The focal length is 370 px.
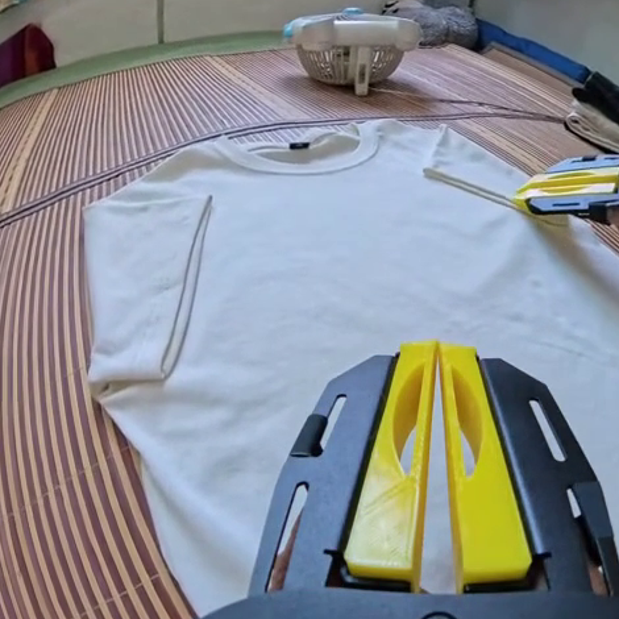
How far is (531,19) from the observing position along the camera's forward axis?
1.527 m

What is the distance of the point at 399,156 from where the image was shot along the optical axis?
0.587 metres

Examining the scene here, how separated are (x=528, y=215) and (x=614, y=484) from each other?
0.410 m

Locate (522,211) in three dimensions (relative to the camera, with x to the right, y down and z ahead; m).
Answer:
(0.315, -0.160, 0.497)

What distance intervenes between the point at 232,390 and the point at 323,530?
23.8 centimetres

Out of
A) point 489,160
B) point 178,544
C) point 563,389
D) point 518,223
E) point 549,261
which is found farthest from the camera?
point 489,160

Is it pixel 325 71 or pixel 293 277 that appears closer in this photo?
pixel 293 277

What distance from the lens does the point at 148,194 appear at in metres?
0.482

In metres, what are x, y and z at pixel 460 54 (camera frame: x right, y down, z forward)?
(0.598, -1.207, 1.414)

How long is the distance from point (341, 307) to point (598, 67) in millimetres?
2099

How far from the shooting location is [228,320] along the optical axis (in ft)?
1.127

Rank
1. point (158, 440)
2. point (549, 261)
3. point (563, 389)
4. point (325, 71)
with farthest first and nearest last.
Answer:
point (325, 71) → point (549, 261) → point (563, 389) → point (158, 440)

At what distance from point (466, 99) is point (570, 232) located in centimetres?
67.4

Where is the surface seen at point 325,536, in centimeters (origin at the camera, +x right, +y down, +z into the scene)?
(0.1, 4.4, 6.5)

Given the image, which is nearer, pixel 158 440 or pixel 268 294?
pixel 158 440

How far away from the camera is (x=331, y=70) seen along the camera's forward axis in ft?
3.110

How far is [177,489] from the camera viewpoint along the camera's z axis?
242 millimetres

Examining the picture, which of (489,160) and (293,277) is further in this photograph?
(489,160)

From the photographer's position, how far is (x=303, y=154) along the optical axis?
552 mm

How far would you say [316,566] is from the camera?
60mm

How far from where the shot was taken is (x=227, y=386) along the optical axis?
0.977 ft

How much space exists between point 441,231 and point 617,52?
1.925 m

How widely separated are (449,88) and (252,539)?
1.225m
